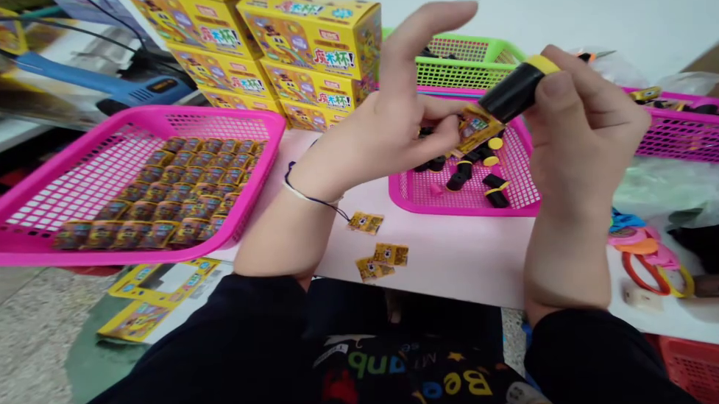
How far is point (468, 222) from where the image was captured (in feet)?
1.297

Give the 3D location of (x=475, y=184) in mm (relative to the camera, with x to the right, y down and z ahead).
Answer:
(229, -44, 426)

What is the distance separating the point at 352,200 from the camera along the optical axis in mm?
446

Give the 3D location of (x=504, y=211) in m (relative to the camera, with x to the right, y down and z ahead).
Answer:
(0.197, 0.019, 0.289)

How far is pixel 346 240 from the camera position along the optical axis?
387 mm

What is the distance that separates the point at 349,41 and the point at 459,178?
306 mm

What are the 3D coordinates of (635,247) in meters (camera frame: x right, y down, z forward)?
(0.471, 0.107, 0.319)

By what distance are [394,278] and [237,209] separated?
0.803 ft

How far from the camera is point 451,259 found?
1.166ft

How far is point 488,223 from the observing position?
38.8 centimetres

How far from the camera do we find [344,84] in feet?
1.267

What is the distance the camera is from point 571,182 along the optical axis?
0.141 m

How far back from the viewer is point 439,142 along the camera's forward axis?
0.153 metres

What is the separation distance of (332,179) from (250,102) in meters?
0.469

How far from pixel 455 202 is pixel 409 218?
0.320 ft

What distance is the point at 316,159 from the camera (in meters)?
0.171
